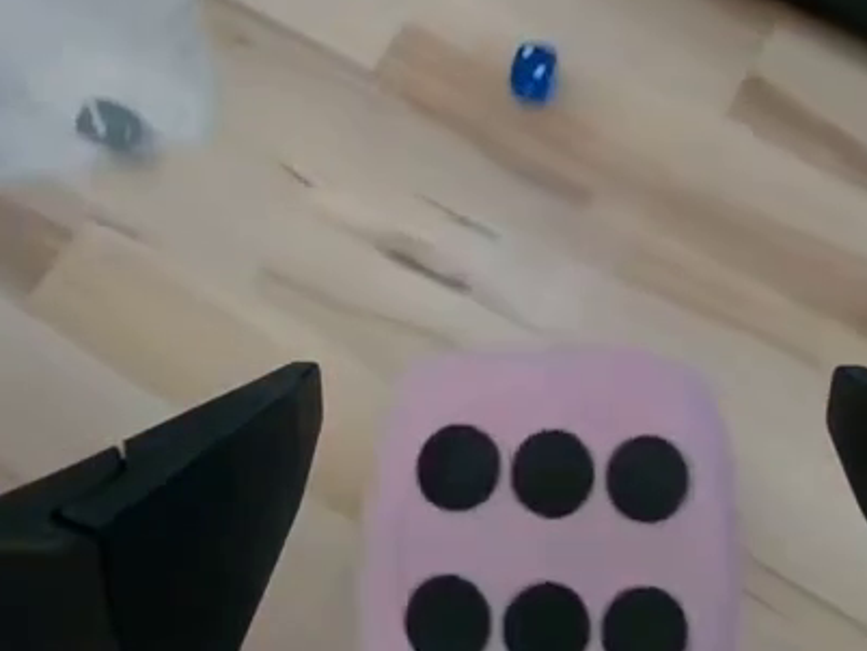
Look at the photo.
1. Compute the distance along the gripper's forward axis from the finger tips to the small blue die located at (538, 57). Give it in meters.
0.150 m from the fingertips.
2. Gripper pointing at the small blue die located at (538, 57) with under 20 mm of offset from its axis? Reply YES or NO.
NO
